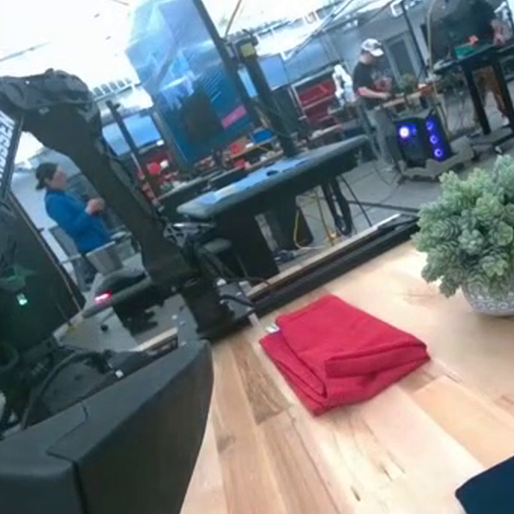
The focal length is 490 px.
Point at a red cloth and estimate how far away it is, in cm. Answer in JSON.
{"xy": [335, 359], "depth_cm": 46.9}
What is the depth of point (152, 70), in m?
1.36
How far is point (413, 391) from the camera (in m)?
0.43
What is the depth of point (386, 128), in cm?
446.1
